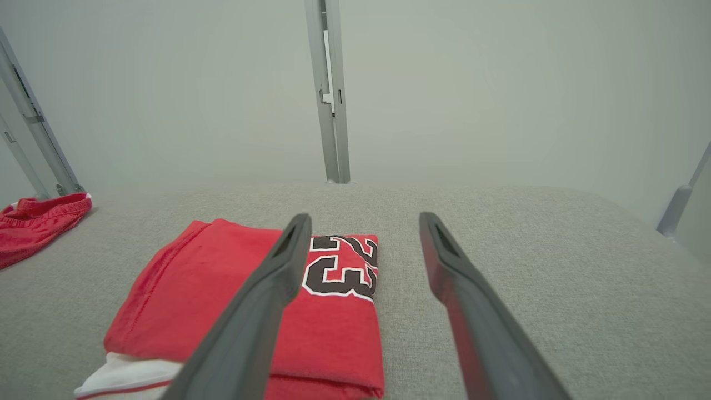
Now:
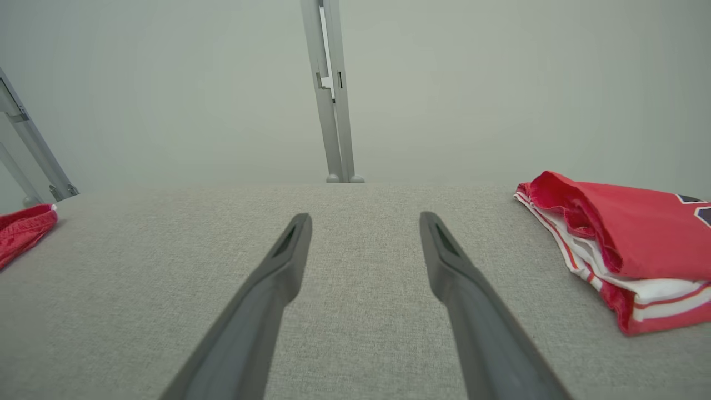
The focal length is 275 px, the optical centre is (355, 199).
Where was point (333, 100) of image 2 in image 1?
[333, 114]
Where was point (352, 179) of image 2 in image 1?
[347, 184]
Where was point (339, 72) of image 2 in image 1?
[339, 90]
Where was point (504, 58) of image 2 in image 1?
[480, 82]
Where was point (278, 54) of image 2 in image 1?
[285, 72]
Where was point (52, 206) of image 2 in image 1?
[87, 195]
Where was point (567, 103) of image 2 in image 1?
[535, 122]
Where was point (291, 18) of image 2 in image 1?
[299, 42]
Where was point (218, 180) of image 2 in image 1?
[223, 183]
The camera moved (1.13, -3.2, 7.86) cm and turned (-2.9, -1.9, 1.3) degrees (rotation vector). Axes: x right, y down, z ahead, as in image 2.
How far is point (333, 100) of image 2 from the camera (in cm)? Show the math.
Match in image 1: (333, 114)
Lens distortion: small
With the camera's turn undone = (333, 114) rotated by (2.9, 1.9, -1.3) degrees = (340, 99)
Shift in x = 340 − 333 = 7 px, too small to triangulate
Depth by eye ≈ 66.9 cm
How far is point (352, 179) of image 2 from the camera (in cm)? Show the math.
Match in image 1: (347, 184)
Lens distortion: small
With the camera's turn undone = (347, 184) rotated by (2.9, 1.9, -1.3) degrees = (356, 170)
Shift in y = 170 − 179 = -9 px, too small to triangulate
Depth by eye ≈ 76.2 cm
